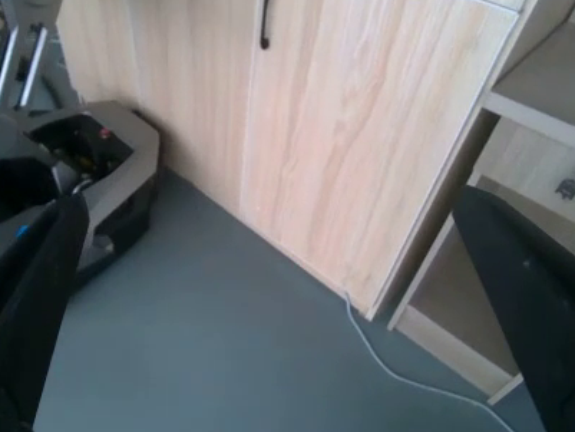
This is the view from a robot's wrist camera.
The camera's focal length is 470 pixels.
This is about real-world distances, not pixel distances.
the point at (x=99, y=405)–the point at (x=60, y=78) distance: 1078 mm
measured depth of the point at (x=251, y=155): 1035 mm
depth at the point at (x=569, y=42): 798 mm
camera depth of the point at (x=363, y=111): 812 mm
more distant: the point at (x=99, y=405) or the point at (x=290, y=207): The point at (x=290, y=207)
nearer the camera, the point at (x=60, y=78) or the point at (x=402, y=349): The point at (x=402, y=349)
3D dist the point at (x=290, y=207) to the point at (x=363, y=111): 309 mm
